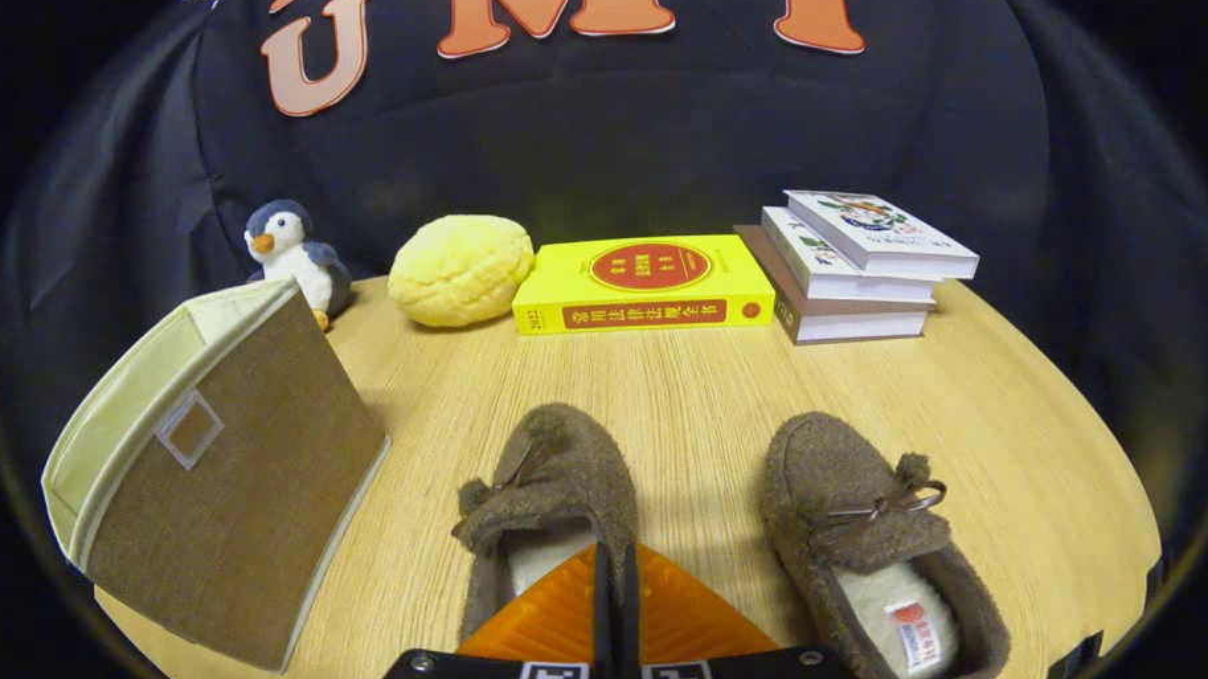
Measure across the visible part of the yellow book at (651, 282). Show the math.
Real span ≈ 25.1 cm
Opposite edges: (520, 289), (765, 277)
Span in the image = sqrt((765 - 520)^2 + (289 - 277)^2) = 245 px
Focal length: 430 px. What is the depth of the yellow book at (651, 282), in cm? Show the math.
Distance = focal length * real span / span in the image = 430 * 25.1 / 245 = 44.1 cm
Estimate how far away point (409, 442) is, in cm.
31.3
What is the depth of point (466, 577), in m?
0.214
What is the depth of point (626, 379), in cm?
36.2
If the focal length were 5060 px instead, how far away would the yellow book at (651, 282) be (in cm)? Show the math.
Distance = focal length * real span / span in the image = 5060 * 25.1 / 245 = 518.4 cm
